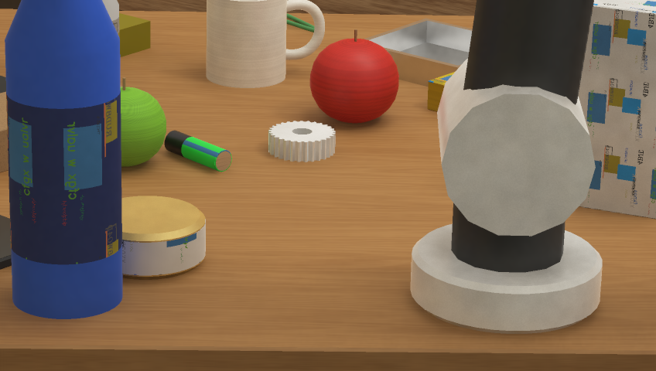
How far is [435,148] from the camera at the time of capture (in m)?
1.801

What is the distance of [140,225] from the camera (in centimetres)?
152.1

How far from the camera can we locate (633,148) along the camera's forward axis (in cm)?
164.3

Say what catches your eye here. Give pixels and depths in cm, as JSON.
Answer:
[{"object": "mug", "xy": [254, 40], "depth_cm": 193.1}, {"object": "battery", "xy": [198, 151], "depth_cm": 173.9}]

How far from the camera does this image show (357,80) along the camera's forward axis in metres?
1.816

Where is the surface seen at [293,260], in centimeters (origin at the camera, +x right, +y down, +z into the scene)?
(-2.5, 5.4, 155.9)

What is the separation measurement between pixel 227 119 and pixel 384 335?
0.469 m

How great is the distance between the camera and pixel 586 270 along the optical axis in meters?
1.460

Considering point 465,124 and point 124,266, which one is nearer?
point 465,124

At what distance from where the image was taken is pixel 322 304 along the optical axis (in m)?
1.483

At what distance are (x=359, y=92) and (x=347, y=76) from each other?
17 mm

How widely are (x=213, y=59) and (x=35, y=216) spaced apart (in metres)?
0.548

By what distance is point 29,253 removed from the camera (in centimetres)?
143.9

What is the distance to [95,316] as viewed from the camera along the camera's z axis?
1.455 metres

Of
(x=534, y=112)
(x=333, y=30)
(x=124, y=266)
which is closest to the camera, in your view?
(x=534, y=112)

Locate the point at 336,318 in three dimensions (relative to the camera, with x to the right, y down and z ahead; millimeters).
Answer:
(6, 91, 1461)

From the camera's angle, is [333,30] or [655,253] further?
[333,30]

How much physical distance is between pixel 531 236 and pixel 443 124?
3.81 inches
